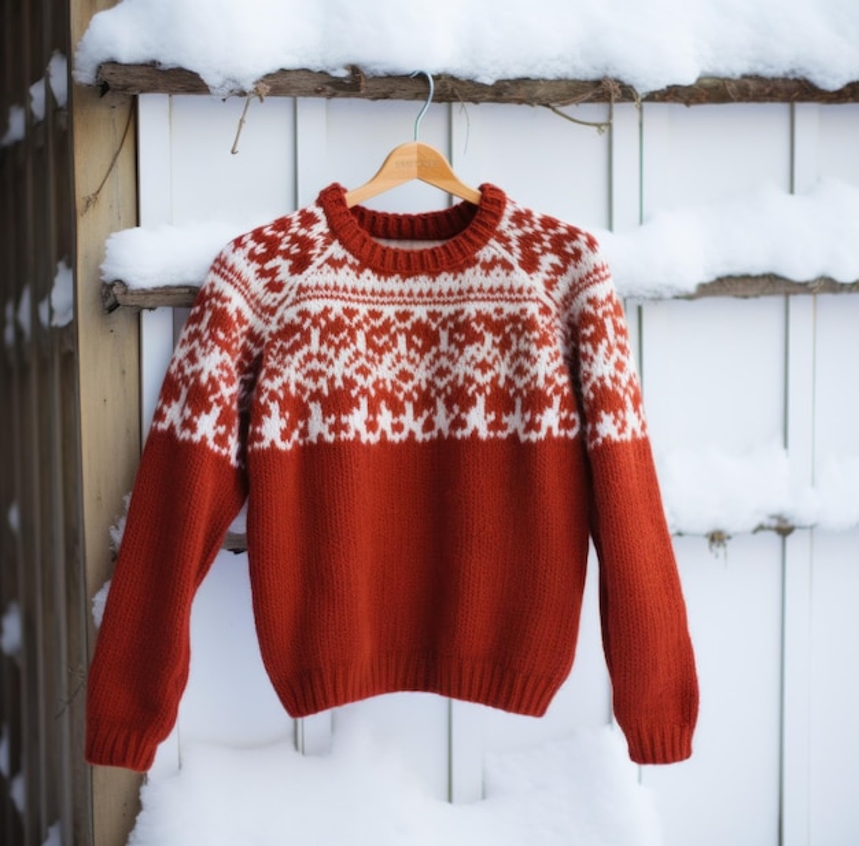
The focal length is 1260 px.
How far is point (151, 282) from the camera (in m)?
1.928
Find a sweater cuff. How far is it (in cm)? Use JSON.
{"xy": [121, 749], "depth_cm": 178.0}
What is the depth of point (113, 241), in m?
1.948
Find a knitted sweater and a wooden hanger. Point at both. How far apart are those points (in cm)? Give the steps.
Knitted sweater: pixel (404, 477), depth ≈ 188.3 cm
Wooden hanger: pixel (415, 168), depth ≈ 187.0 cm
Gap in the image plane ≈ 45.8 cm
Depth gap = 188.3 - 187.0 = 1.3 cm
Distance = √(gap in the image plane² + depth gap²) = √(45.8² + 1.3²) = 45.8 cm
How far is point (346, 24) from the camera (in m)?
1.926
